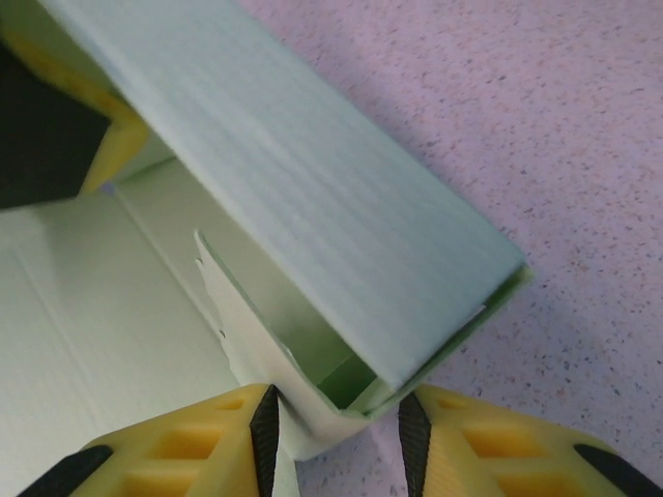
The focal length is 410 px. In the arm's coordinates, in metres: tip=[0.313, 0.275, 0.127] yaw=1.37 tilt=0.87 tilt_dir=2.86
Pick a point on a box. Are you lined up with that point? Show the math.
Box: at (295, 237)
Where the gripper would land if lowered vertically: (339, 403)
Gap right in the picture ≈ -0.010 m
Gap up in the picture ≈ 0.024 m
Picture right, in the arm's axes = (cos(yaw), sin(yaw)) = (cos(1.37), sin(1.37)) = (0.199, 0.980)
Picture up, in the arm's axes = (-sin(yaw), cos(yaw)) = (-0.980, 0.199)
Move = gap right · picture right + gap up · picture up = -0.010 · (0.199, 0.980) + 0.024 · (-0.980, 0.199) = (-0.026, -0.005) m
New position = tip + move = (0.313, 0.275) + (-0.026, -0.005) = (0.287, 0.270) m
Length of the move = √((-0.026)² + (-0.005)²) = 0.026 m
Lined up (within 0.02 m)? 0.026 ≥ 0.02, so no
